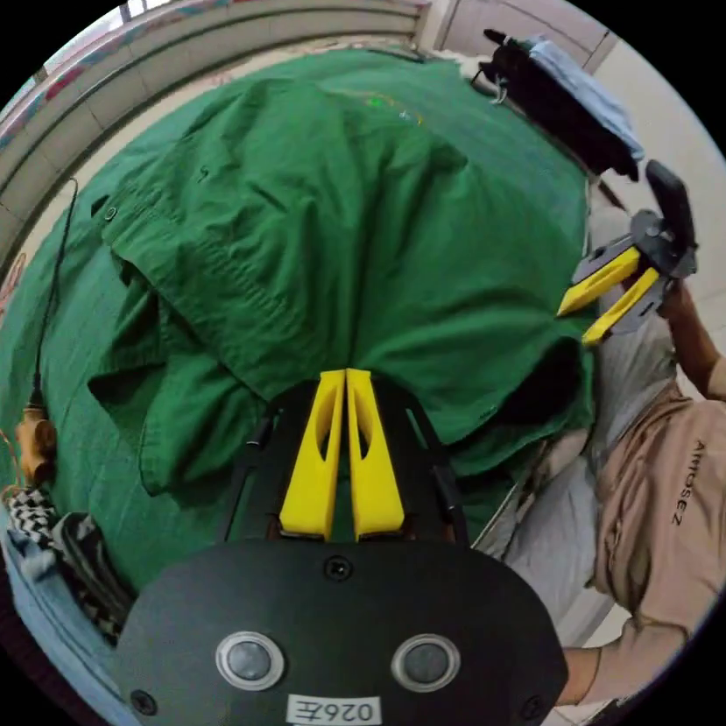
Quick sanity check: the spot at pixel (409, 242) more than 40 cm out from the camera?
Nope
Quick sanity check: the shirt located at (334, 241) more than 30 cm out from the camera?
Nope
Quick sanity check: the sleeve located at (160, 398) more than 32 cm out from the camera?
Nope
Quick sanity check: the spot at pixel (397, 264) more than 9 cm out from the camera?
Yep
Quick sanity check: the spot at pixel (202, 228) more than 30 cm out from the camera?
Nope
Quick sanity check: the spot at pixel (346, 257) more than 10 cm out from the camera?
Yep
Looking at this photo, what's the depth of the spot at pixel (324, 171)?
I'd say 18.7 cm.
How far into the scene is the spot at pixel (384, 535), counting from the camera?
5.8 cm, roughly.
